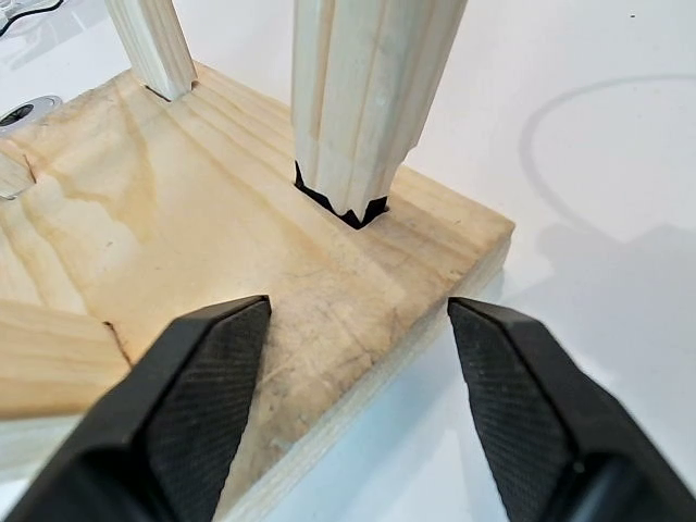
(1) What distance separates the spot at pixel (328, 368) from the camera?
Solution: 0.092 m.
(2) Which is farther out, the spot at pixel (209, 181) or the spot at pixel (290, 359)?
Solution: The spot at pixel (209, 181).
(3) Give me the range from the camera to the spot at pixel (367, 274).
Solution: 0.107 m.
(4) Depth check: is the spot at pixel (537, 202) in front of the spot at pixel (290, 339) from the camera's point of view? (Y/N)
Solution: N.
(5) Tell me how far into the scene the spot at pixel (378, 222) sits, measured from the camera.
Solution: 0.118 m.
(6) Now find how far the spot at pixel (537, 202) is from the spot at pixel (328, 368).
Solution: 0.130 m.
